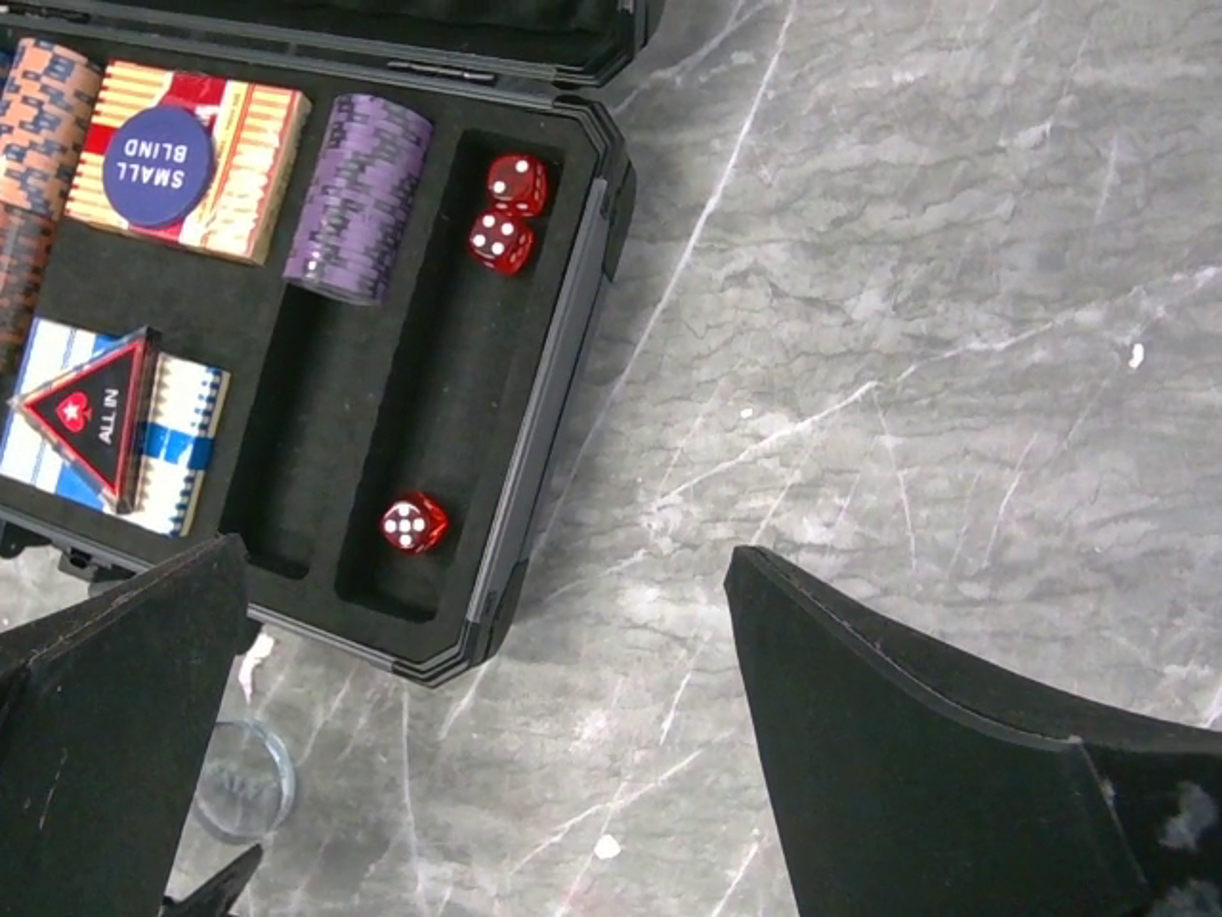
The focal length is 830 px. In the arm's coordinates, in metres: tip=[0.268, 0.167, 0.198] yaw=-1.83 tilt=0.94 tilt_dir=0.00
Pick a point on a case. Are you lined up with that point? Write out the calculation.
Case: at (401, 396)
Spot straight below the gripper: (657, 512)
Offset right in the picture ~ -0.085 m
Offset up in the picture ~ 0.044 m
Picture right, in the arm's axes = (cos(yaw), sin(yaw)) = (cos(-1.83), sin(-1.83)) = (-0.256, -0.967)
Picture up, in the arm's axes = (-sin(yaw), cos(yaw)) = (0.967, -0.256)
Move = offset right * picture right + offset up * picture up = -0.085 * (-0.256, -0.967) + 0.044 * (0.967, -0.256) = (0.064, 0.071) m
Target = tip + move = (0.268, 0.167) + (0.064, 0.071) = (0.332, 0.238) m
Length of the move = sqrt(0.064**2 + 0.071**2) = 0.096 m
Lined up (within 0.02 m)? 0.096 >= 0.02, so no
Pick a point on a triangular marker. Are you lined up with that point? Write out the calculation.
Triangular marker: at (86, 405)
Spot straight below the gripper: (657, 512)
Offset right in the picture ~ -0.200 m
Offset up in the picture ~ 0.041 m
Picture right, in the arm's axes = (cos(yaw), sin(yaw)) = (cos(-1.83), sin(-1.83)) = (-0.256, -0.967)
Picture up, in the arm's axes = (-sin(yaw), cos(yaw)) = (0.967, -0.256)
Move = offset right * picture right + offset up * picture up = -0.200 * (-0.256, -0.967) + 0.041 * (0.967, -0.256) = (0.091, 0.183) m
Target = tip + move = (0.268, 0.167) + (0.091, 0.183) = (0.359, 0.350) m
Length of the move = sqrt(0.091**2 + 0.183**2) = 0.204 m
Lined up (within 0.02 m)? 0.204 >= 0.02, so no
